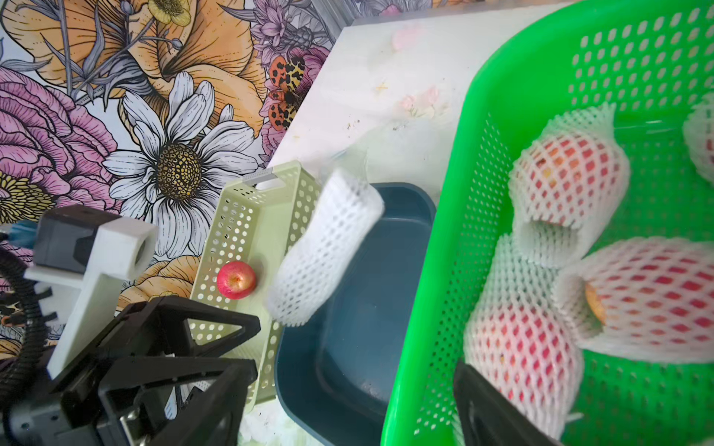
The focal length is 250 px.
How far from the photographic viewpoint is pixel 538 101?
0.229 meters

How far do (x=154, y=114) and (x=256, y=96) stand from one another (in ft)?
0.612

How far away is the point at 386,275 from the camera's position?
0.311 metres

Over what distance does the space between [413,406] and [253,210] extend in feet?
1.410

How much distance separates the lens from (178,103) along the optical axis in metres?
0.451

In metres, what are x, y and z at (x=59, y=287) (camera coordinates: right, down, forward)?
(-0.169, 0.029, 0.145)

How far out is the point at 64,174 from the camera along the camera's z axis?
39.4 cm

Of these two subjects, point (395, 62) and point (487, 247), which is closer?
point (487, 247)

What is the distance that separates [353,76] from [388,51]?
7.3 centimetres

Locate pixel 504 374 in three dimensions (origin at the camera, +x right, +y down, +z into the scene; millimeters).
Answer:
(102, 88, 165)

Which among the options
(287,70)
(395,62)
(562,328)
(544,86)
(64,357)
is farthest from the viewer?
(287,70)

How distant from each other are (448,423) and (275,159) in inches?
19.86

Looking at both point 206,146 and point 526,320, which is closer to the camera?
point 526,320

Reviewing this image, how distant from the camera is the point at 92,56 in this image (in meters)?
0.367

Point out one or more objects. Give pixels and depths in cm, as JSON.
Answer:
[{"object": "pale green basket", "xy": [240, 216], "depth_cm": 48.2}, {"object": "single bare apple", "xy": [237, 279], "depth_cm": 41.4}]

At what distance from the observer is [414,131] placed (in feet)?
1.169

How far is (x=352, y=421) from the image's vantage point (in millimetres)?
250

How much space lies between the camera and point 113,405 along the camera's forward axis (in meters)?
0.139
